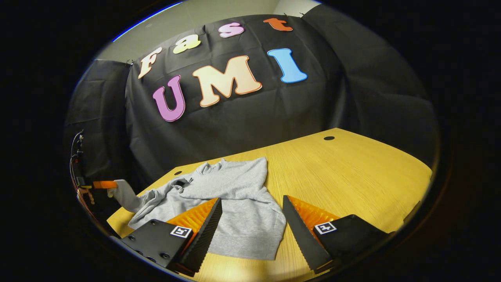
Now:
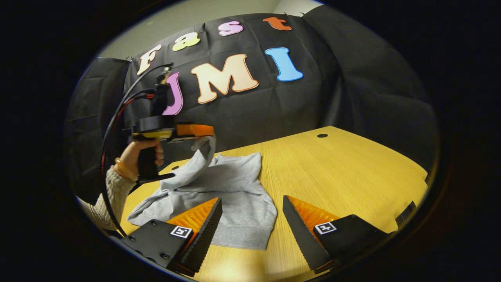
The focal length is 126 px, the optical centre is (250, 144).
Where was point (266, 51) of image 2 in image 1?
[268, 53]
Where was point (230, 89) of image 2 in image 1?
[233, 92]
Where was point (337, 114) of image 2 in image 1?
[343, 115]
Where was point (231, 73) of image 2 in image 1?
[233, 75]
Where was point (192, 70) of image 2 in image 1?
[194, 73]
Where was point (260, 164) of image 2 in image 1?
[266, 169]
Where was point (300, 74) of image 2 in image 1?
[304, 75]
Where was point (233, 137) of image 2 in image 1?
[237, 141]
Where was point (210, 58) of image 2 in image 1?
[212, 60]
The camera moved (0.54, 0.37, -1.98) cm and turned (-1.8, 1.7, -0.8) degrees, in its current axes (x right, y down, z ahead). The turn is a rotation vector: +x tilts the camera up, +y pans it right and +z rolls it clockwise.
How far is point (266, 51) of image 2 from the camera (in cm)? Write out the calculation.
Same point in image 1: (268, 53)
Lens distortion: too large to triangulate
Depth ≈ 57.5 cm
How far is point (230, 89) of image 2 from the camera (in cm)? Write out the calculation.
Same point in image 1: (233, 92)
Lens distortion: too large to triangulate
Depth ≈ 65.4 cm
